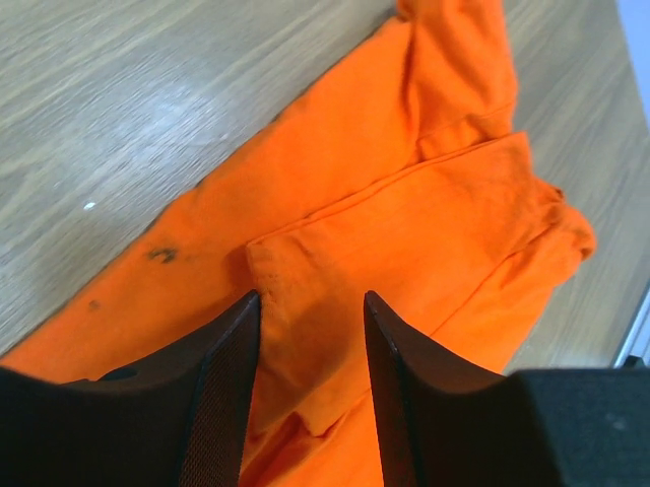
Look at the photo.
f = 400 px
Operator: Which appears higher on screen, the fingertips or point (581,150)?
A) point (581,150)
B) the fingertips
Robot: A) point (581,150)
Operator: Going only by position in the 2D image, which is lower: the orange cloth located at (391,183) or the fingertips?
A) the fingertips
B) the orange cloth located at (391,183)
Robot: A) the fingertips
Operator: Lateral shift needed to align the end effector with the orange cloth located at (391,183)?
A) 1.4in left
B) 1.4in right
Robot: B) 1.4in right
